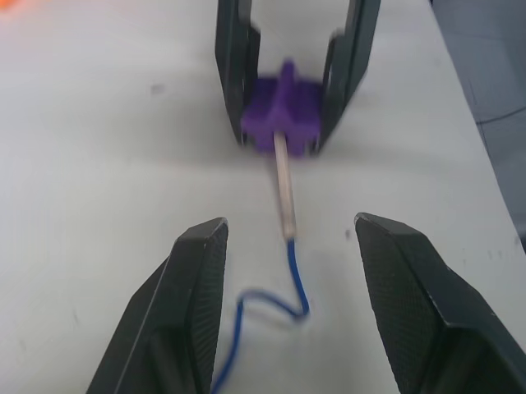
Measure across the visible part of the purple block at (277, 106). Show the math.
True size ≈ 3.0 cm
Endpoints: (249, 103), (320, 111)
Size in pixels = √((320 - 249)² + (111 - 103)²) = 71 px
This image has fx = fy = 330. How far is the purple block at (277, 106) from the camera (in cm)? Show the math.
Depth = focal length · true size / size in pixels = 330 · 3.0 / 71 = 13.9 cm
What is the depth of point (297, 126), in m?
0.13
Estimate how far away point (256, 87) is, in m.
0.14
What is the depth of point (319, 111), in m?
0.14
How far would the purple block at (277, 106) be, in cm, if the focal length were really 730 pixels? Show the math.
Depth = focal length · true size / size in pixels = 730 · 3.0 / 71 = 30.8 cm
